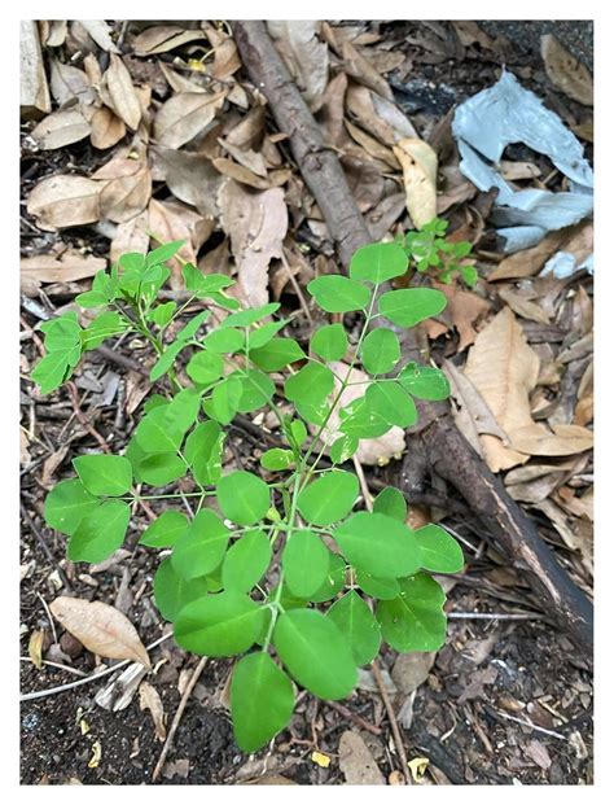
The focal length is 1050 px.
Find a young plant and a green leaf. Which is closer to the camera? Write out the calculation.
Young plant: pixel (273, 519), depth ≈ 46.6 cm
Green leaf: pixel (259, 700), depth ≈ 38.8 cm
Depths: 38.8 < 46.6
Closer: green leaf
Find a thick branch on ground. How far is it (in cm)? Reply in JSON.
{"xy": [435, 420], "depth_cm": 59.9}
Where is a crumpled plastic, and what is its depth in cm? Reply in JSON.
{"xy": [540, 135], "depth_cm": 75.7}
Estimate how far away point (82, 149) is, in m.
0.688
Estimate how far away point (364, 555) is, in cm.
40.6
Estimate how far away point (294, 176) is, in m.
0.711
